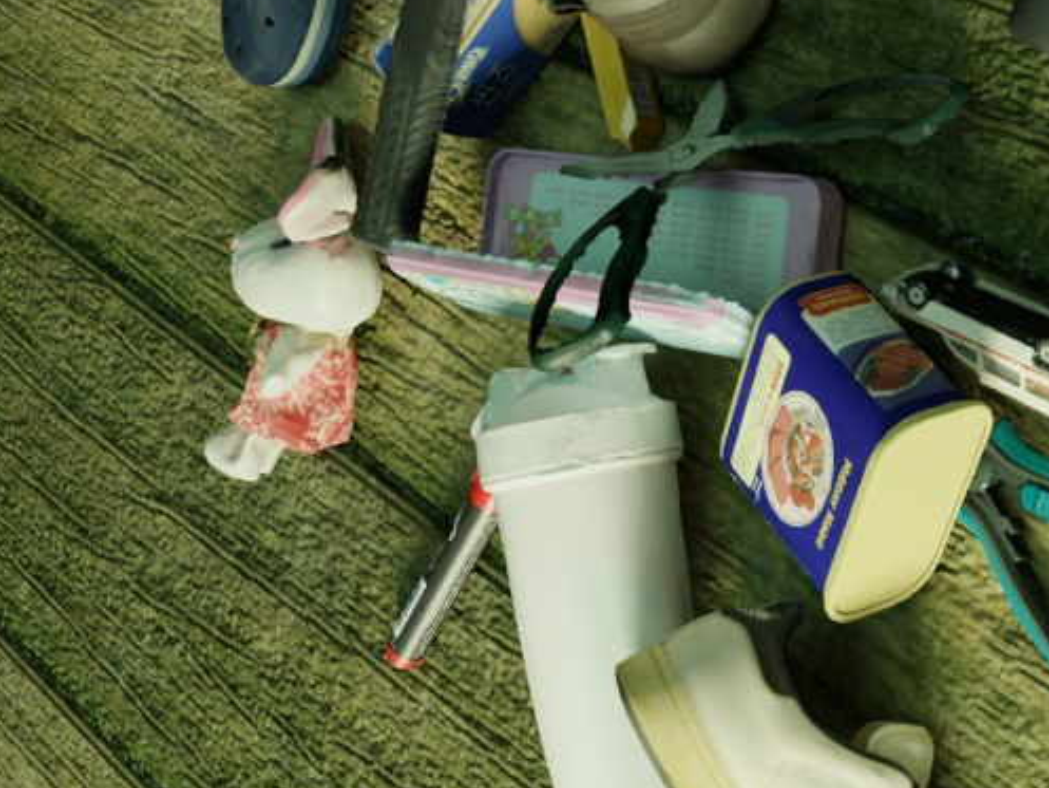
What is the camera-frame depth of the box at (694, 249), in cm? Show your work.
Edges: (392, 246), (790, 287)
Actual size across the line of sight ≈ 18.5 cm
Size in the image = √((790 - 392)² + (287 - 246)²) = 400 px
Focal length ≈ 1940 px
Distance = focal length × actual size / size in the image = 1940 × 18.5 / 400 = 89.7 cm
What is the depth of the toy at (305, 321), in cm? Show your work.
Edges: (325, 120), (277, 463)
Actual size across the line of sight ≈ 18.5 cm
Size in the image = √((325 - 277)² + (463 - 120)²) = 346 px
Distance = focal length × actual size / size in the image = 1940 × 18.5 / 346 = 103.7 cm
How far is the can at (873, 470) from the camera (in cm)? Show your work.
Edges: (748, 349), (946, 545)
Actual size across the line of sight ≈ 11.6 cm
Size in the image = √((946 - 748)² + (545 - 349)²) = 279 px
Distance = focal length × actual size / size in the image = 1940 × 11.6 / 279 = 80.7 cm
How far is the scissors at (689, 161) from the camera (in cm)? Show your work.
Edges: (530, 361), (964, 83)
Actual size across the line of sight ≈ 22.2 cm
Size in the image = √((964 - 530)² + (361 - 83)²) = 515 px
Distance = focal length × actual size / size in the image = 1940 × 22.2 / 515 = 83.6 cm
